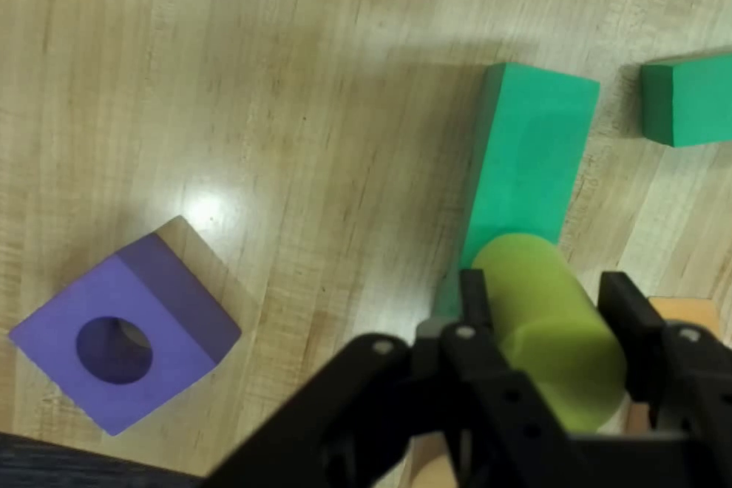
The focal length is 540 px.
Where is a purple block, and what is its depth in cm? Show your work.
Location: (119, 377)
Edge pixels: (81, 276), (173, 395)
Apparent size = sqrt((173 - 81)^2 + (395 - 276)^2) = 150 px
Actual size: about 7.4 cm
Distance = focal length * actual size / apparent size = 540 * 7.4 / 150 = 26.6 cm
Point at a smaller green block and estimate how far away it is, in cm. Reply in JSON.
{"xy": [537, 102], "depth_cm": 20.2}
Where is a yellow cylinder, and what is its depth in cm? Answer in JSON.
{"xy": [556, 340], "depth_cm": 14.4}
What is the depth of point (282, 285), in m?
0.308
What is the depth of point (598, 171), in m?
0.288
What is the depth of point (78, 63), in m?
0.274
